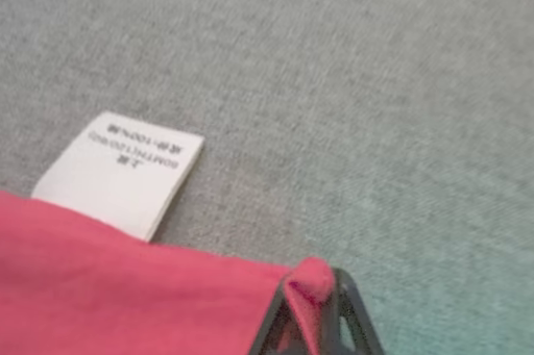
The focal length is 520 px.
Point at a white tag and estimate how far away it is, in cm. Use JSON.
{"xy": [118, 174], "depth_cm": 12.3}
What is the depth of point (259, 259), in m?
0.116
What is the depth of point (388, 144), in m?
0.135
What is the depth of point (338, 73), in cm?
14.6
